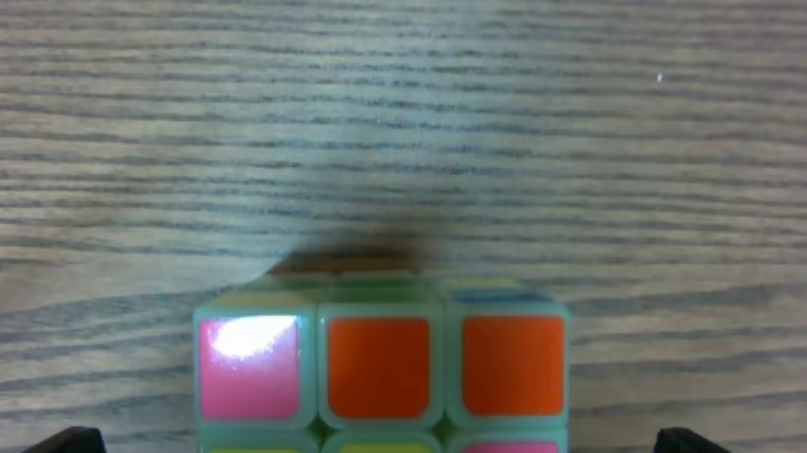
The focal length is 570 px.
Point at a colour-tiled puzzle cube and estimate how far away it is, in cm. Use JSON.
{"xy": [383, 385], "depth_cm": 8.3}
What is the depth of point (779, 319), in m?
0.140
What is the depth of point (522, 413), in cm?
8.3
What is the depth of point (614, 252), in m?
0.139
